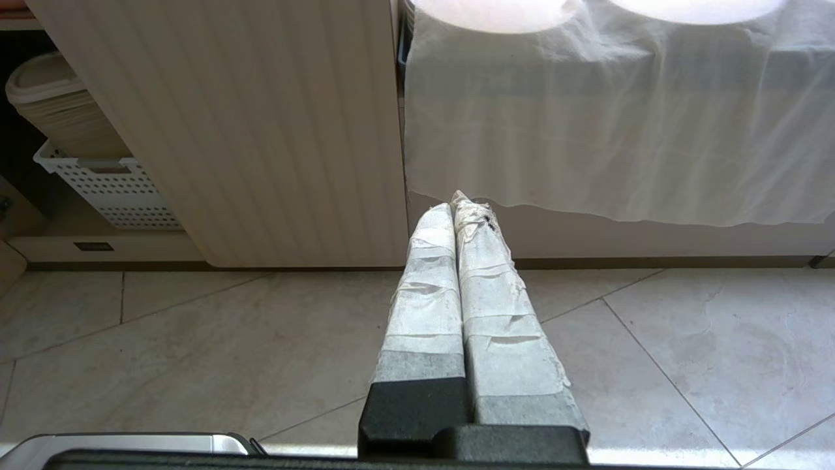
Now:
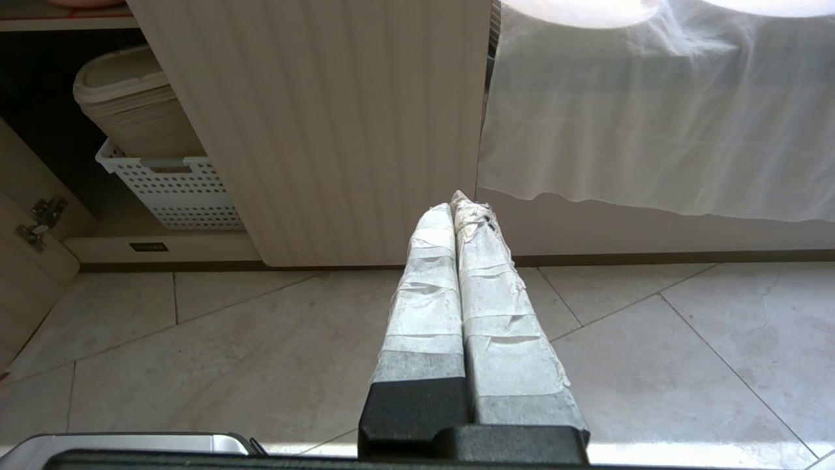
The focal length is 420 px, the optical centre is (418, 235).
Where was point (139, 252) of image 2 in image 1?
[85, 251]
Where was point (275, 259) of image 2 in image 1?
[219, 260]
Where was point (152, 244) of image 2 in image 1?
[97, 244]
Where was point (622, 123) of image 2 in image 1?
[542, 128]
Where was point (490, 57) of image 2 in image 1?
[402, 61]
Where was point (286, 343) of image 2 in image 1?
[225, 343]
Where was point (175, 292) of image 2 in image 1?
[122, 291]
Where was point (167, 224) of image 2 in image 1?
[115, 223]
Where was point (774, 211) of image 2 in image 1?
[709, 218]
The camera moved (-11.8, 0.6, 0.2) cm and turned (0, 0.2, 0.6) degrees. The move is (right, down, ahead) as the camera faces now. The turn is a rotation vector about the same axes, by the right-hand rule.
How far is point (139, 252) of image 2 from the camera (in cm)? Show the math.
Same point in image 1: (85, 251)
Lens distortion: small
Without the rotation = (85, 251) rotated by (0, -0.2, -0.6) degrees = (83, 255)
Disparity in x = 83 − 139 = -56 px
Pixels from centre = 83 − 418 = -335 px
Depth = (focal length × move right − pixels from centre × move ahead) / disparity = (420 × (-11.8) − (-335) × 0.2) / (-56) = (-4956 − (-67)) / (-56) = -4889 / (-56) = 87.3 cm
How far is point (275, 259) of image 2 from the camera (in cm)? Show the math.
Same point in image 1: (219, 260)
Lens distortion: small
Without the rotation = (219, 260) rotated by (0, -0.2, -0.6) degrees = (217, 262)
Disparity in x = 217 − 275 = -58 px
Pixels from centre = 217 − 418 = -201 px
Depth = (focal length × move right − pixels from centre × move ahead) / disparity = (420 × (-11.8) − (-201) × 0.2) / (-58) = (-4956 − (-40.2)) / (-58) = -4915.8 / (-58) = 84.8 cm
